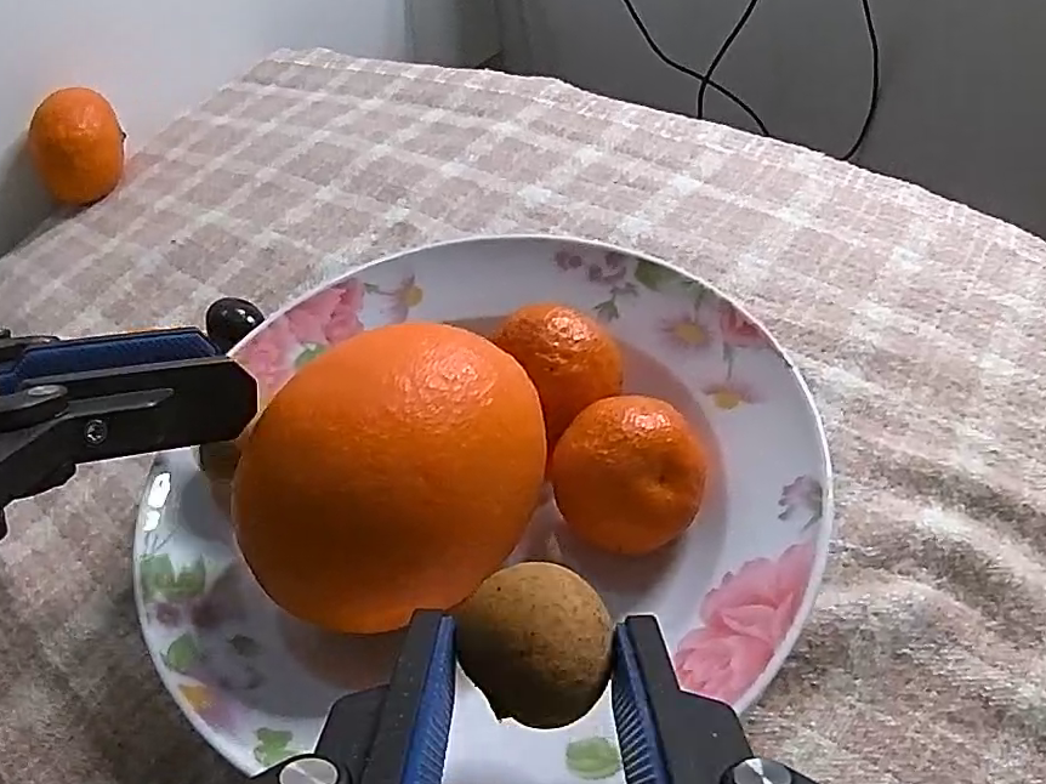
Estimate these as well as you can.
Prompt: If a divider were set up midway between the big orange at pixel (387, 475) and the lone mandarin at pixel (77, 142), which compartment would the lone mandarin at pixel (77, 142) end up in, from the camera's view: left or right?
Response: left

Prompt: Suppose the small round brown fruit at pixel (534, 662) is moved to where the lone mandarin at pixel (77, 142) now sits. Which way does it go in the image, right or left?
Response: left

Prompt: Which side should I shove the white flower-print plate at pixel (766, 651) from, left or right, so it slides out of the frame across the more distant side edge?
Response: right

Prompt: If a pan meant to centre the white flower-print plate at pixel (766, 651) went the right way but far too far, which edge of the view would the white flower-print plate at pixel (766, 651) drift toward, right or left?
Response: left

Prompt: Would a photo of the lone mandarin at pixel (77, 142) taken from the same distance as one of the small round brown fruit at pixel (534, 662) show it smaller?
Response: no

